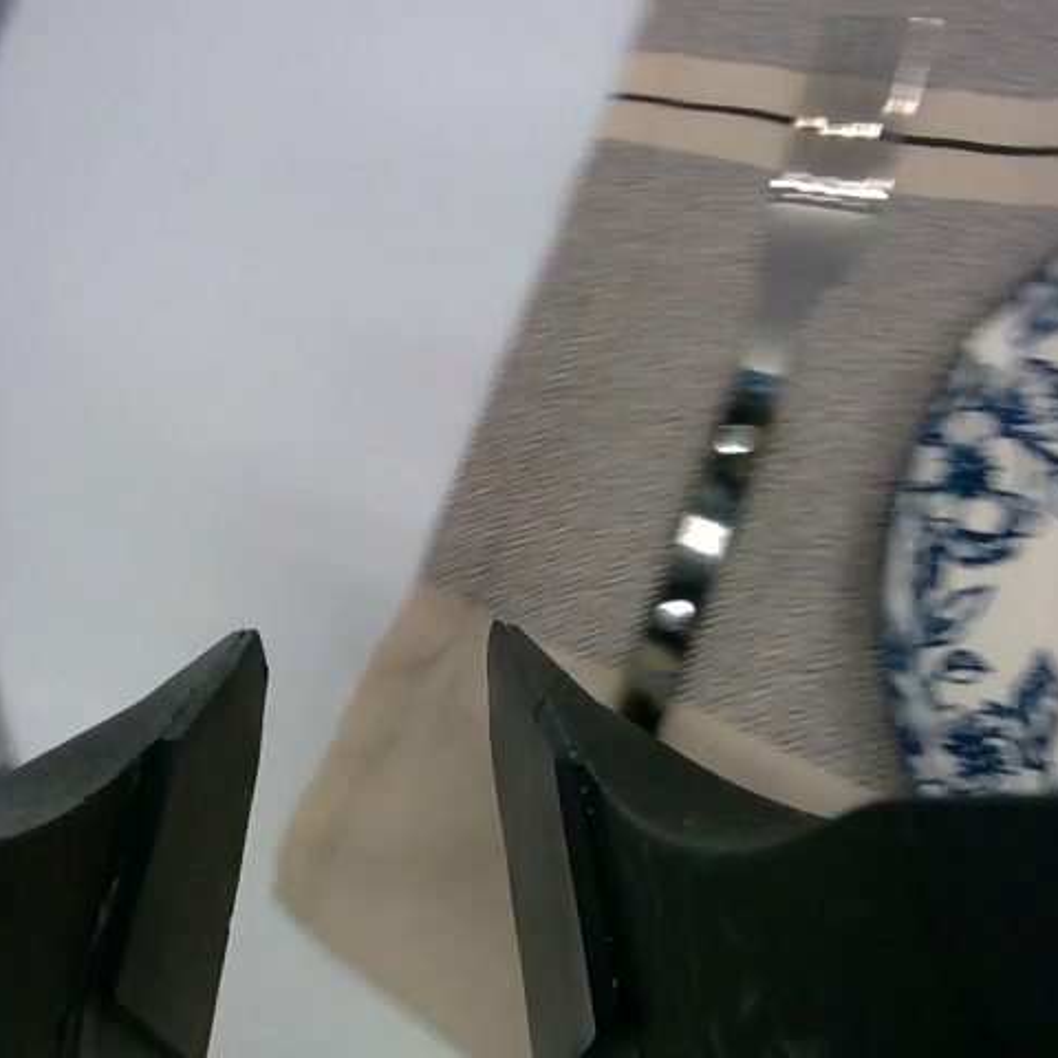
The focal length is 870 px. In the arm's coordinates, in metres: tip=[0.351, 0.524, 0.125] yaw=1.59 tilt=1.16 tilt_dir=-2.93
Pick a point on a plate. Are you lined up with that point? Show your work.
Plate: at (997, 523)
Where the gripper would land if it went straight down: (528, 686)
Gap right in the image ~ 0.111 m
Gap up in the image ~ 0.031 m
Image right, in the arm's axes = (cos(yaw), sin(yaw)) = (cos(1.59), sin(1.59)) = (-0.019, 1.000)
Image up, in the arm's axes = (-sin(yaw), cos(yaw)) = (-1.000, -0.019)
Move = gap right * image right + gap up * image up = 0.111 * (-0.019, 1.000) + 0.031 * (-1.000, -0.019) = (-0.033, 0.110) m
Goal = tip + move = (0.351, 0.524) + (-0.033, 0.110) = (0.318, 0.634) m
Distance to move = sqrt((-0.033)**2 + 0.110**2) = 0.115 m
Lined up (within 0.02 m)? 0.115 >= 0.02, so no
